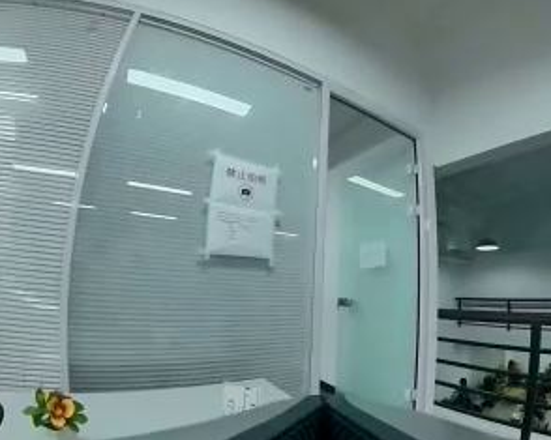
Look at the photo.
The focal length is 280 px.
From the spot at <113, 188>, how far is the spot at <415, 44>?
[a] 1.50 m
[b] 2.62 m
b
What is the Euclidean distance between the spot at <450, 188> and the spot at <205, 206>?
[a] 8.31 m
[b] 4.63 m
b
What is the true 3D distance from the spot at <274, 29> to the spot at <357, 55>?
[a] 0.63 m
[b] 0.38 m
a
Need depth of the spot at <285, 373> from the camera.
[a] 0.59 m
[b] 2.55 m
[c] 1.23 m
c
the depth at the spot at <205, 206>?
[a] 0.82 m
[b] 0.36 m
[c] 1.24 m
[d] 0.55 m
c
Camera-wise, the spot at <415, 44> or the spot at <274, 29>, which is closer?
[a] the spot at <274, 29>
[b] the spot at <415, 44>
a
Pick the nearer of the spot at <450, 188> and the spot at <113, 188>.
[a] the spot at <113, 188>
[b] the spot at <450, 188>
a
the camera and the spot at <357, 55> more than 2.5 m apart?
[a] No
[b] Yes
a
